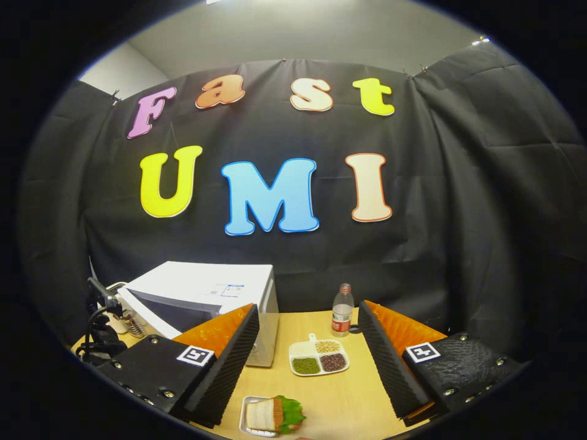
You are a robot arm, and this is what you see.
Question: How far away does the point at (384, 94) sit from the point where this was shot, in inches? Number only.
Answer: 27.6

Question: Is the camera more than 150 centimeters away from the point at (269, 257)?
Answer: No.

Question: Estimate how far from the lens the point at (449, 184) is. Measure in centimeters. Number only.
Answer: 62.1

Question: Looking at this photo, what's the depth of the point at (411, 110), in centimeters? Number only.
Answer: 69.4

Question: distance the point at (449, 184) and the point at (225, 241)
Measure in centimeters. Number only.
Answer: 94.6

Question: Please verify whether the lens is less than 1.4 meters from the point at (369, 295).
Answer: Yes.

